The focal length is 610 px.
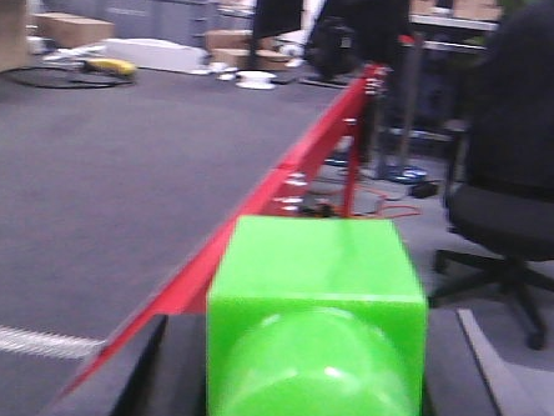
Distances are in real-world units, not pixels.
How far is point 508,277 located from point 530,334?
0.772 feet

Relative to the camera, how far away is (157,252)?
790mm

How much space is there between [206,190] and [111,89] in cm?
81.2

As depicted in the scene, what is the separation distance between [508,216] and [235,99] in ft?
3.40

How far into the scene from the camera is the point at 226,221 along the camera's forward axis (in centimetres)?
89.2

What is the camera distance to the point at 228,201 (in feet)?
3.20

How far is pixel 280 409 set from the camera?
79 millimetres

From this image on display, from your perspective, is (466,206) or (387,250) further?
(466,206)

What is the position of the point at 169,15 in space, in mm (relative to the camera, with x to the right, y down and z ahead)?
(-416, -743, 2372)

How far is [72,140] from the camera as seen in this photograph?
3.973ft

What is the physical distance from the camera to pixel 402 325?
0.299 ft

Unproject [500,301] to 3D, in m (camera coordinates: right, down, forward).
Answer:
(0.858, 0.358, 2.362)

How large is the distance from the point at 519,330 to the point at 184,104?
4.683ft

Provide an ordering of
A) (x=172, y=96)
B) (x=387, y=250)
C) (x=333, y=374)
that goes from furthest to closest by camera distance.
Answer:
(x=172, y=96), (x=387, y=250), (x=333, y=374)

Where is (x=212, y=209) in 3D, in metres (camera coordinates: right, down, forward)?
(-0.098, 0.002, 0.942)

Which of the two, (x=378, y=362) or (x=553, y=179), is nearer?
(x=378, y=362)

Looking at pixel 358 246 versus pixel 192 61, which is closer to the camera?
pixel 358 246

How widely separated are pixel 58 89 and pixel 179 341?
5.409 feet

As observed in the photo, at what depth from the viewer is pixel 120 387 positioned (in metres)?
0.09

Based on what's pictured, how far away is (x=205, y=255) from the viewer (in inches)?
31.90

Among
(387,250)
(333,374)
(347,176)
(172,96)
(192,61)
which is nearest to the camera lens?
(333,374)

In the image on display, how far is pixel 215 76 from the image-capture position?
79.54 inches

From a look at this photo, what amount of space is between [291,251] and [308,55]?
2262 mm
